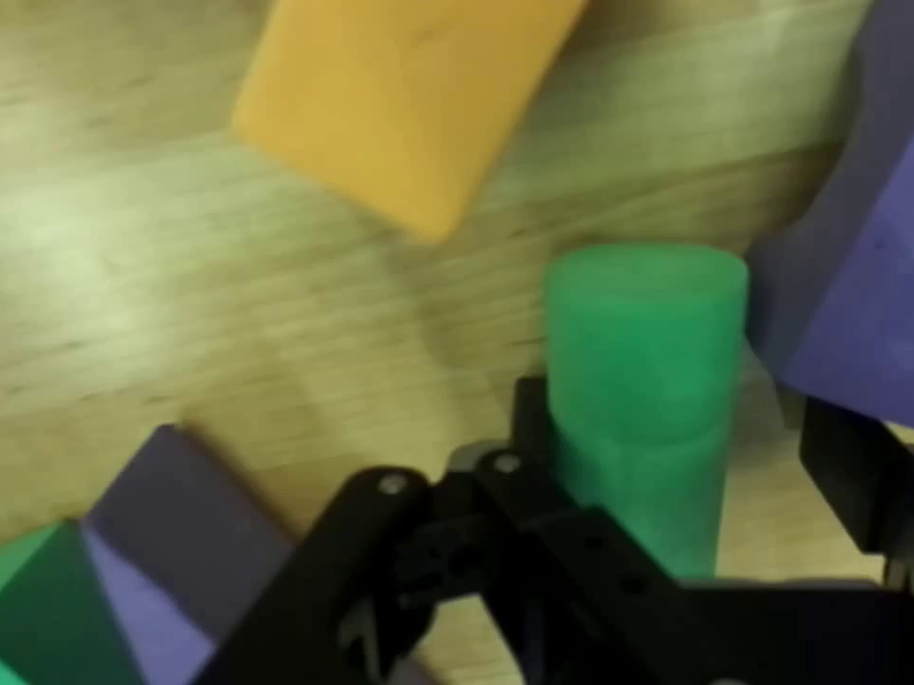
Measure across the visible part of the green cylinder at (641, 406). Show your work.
Real size ≈ 3.4 cm
Endpoints: (549, 399), (731, 414)
Size in the image = sqrt((731 - 549)^2 + (414 - 399)^2) = 183 px
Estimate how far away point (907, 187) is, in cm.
10.4
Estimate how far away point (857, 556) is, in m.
0.189
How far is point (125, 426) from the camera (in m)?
0.167
